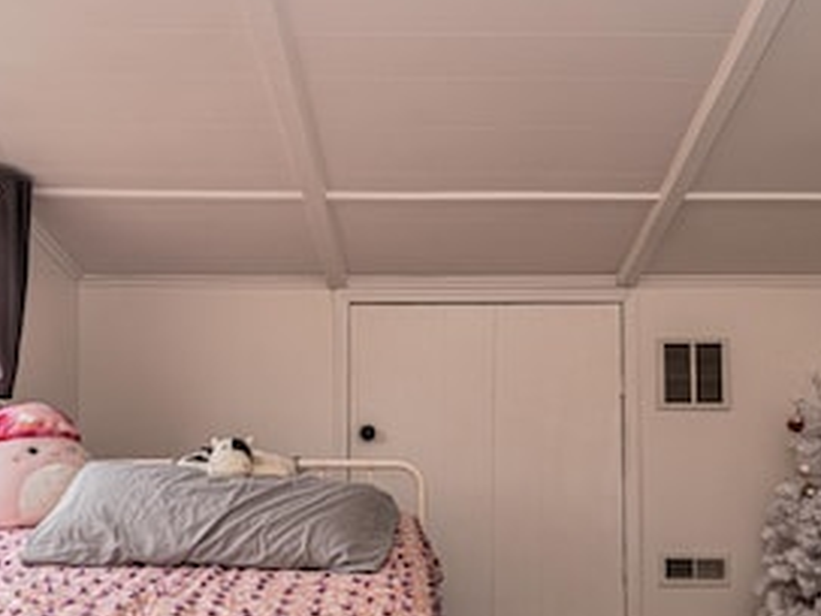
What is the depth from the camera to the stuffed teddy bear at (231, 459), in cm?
266.4
